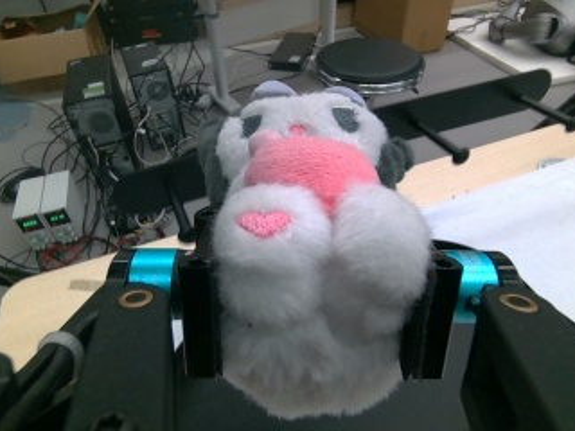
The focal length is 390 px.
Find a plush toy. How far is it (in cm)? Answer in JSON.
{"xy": [320, 241], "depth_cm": 6.9}
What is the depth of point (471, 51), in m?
2.183
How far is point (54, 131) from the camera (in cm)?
187.0
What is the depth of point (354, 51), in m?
1.175
